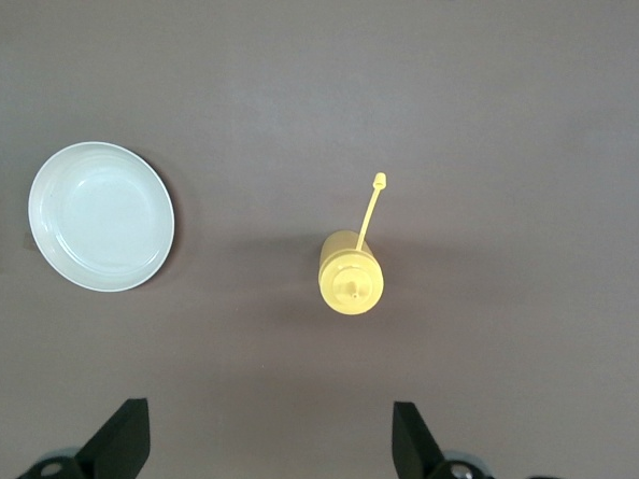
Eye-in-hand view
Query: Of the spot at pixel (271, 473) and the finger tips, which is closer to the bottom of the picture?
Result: The spot at pixel (271, 473).
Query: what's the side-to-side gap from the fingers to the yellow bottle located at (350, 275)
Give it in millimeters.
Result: Right 59 mm.
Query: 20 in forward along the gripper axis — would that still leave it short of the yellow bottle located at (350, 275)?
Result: No.
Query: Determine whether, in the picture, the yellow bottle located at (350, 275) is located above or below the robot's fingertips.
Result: Above.
